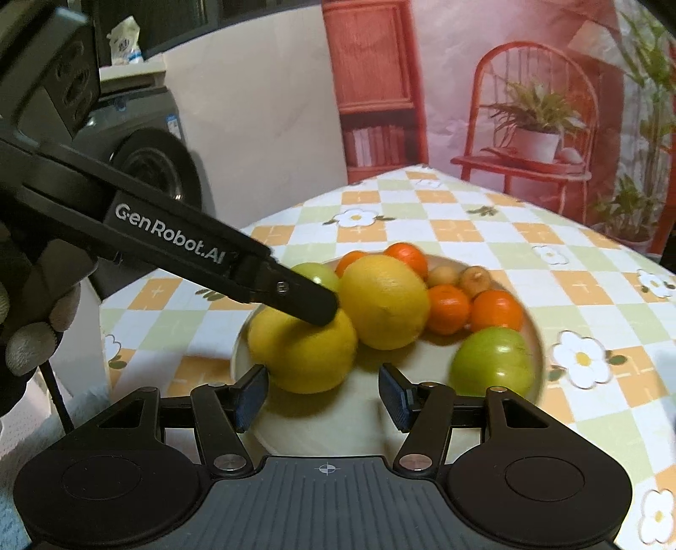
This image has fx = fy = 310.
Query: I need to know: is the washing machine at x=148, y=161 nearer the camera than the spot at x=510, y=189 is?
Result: Nope
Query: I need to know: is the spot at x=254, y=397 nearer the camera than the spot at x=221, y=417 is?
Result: Nope
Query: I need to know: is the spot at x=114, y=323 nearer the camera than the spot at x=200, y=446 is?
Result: Nope
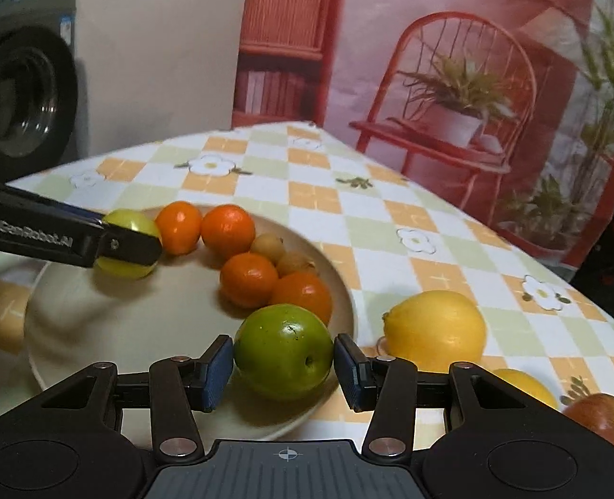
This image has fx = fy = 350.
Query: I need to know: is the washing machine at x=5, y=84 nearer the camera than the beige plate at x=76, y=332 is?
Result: Nope
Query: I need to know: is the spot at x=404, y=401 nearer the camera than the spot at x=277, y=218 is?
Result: Yep
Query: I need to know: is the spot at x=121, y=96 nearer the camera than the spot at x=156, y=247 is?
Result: Nope
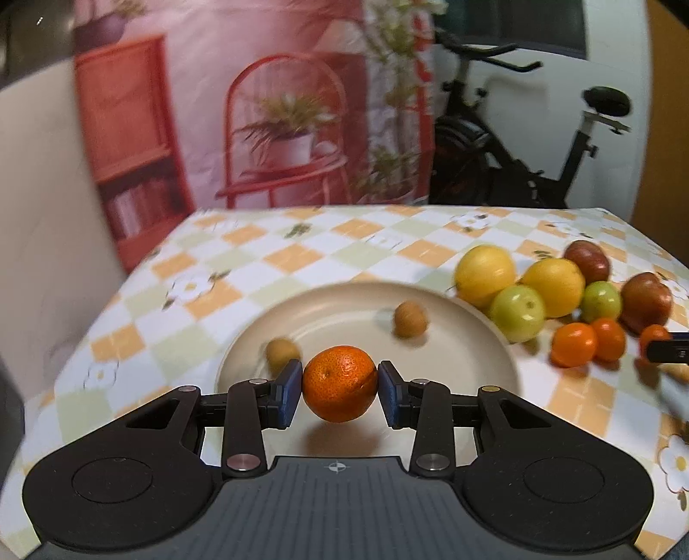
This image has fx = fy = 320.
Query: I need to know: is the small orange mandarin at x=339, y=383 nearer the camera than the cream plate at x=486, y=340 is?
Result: Yep
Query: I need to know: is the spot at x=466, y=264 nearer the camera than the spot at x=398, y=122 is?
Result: Yep
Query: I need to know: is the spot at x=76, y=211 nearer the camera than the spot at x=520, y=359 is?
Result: Nope
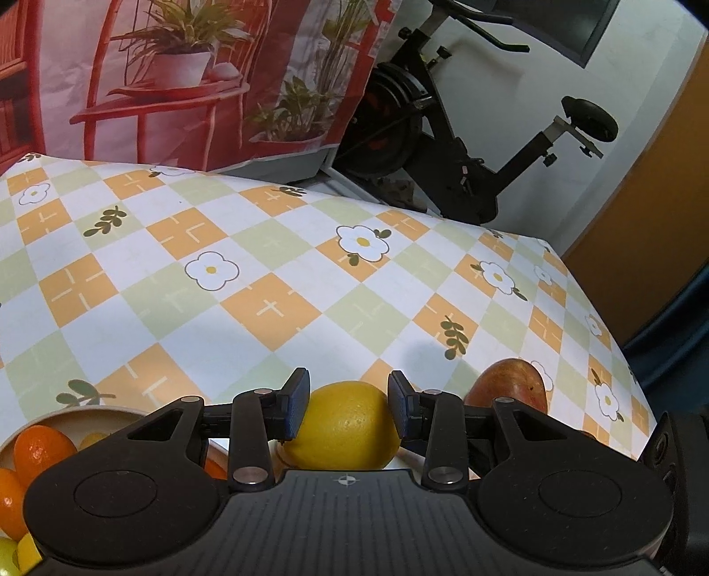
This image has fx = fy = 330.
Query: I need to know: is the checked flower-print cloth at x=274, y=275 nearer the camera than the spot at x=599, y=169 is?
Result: Yep
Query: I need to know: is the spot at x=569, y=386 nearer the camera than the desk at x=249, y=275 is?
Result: Nope
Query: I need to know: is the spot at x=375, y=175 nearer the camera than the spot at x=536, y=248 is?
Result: Nope
